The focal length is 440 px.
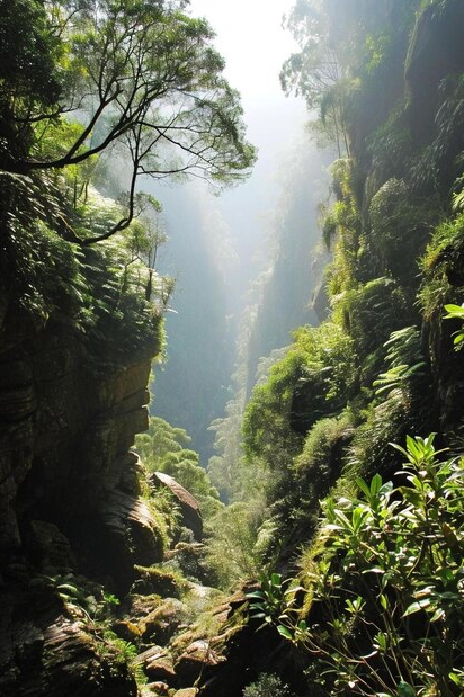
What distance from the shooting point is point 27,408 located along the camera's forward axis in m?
6.85

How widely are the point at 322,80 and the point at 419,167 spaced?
35.2ft

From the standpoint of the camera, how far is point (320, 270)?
1392 inches

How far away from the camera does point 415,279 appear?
856 centimetres

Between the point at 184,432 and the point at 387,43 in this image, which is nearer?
the point at 387,43

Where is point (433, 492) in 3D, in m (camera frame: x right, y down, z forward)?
(0.97, 0.70, 2.14)

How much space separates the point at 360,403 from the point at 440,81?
25.9 feet

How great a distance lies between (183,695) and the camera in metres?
5.43

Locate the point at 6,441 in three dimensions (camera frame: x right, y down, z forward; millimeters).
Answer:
(-3234, 1340, 6358)

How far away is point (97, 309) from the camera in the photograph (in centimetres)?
1037

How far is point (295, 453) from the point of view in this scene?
31.2 ft

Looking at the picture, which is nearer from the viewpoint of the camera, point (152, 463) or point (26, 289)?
point (26, 289)

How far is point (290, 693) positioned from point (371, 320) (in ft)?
21.1

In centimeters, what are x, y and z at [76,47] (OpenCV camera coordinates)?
(-262, -506, 749)

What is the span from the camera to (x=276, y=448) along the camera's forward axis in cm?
1002

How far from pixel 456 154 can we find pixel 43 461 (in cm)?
994

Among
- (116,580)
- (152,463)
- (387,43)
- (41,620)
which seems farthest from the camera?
(152,463)

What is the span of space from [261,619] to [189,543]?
10.9 m

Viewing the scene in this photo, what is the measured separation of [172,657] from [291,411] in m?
5.20

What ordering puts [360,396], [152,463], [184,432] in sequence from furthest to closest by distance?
[184,432], [152,463], [360,396]

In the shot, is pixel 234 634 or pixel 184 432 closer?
pixel 234 634

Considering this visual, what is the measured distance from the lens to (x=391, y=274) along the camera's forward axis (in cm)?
936

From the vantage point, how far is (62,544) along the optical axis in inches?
308
